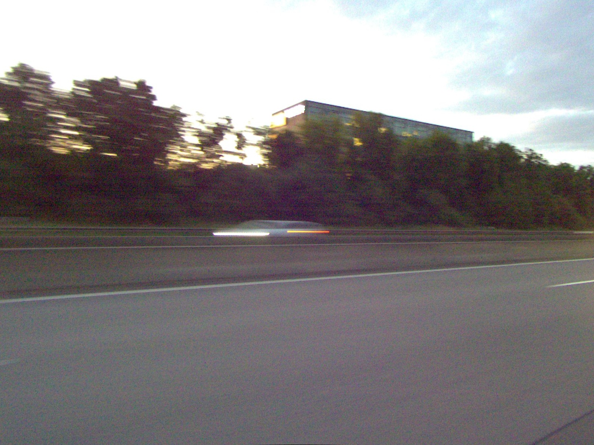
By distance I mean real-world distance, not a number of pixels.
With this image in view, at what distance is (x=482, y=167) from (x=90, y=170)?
181 feet

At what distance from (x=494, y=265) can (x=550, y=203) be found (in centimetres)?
6549

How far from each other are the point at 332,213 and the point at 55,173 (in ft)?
87.0

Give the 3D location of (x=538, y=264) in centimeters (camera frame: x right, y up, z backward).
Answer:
(948, -160, -1420)

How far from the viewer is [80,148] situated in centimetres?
3489

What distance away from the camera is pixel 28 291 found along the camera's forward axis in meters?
7.16

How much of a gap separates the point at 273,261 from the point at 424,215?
45.4m

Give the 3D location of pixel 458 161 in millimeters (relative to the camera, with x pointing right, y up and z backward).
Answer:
(23860, 8677, -53831)

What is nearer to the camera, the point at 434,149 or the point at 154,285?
the point at 154,285

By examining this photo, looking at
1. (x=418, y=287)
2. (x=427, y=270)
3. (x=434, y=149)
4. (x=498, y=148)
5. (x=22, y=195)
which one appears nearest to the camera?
(x=418, y=287)

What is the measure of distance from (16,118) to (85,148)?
509 centimetres

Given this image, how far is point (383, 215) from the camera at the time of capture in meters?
45.8

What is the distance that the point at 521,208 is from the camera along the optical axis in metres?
59.0

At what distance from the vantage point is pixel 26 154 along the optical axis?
29.2m

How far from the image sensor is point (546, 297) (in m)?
7.69

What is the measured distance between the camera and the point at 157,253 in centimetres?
853

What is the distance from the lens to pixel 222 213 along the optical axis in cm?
3565

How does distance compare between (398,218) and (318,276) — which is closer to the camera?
(318,276)

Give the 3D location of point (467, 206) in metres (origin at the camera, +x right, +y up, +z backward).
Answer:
(27.62, 2.46, -58.68)

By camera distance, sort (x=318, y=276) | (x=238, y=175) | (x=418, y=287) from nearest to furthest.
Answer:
(x=418, y=287) → (x=318, y=276) → (x=238, y=175)

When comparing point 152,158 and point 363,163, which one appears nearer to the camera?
point 152,158

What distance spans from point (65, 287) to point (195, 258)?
2708mm

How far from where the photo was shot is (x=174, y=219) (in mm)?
32932
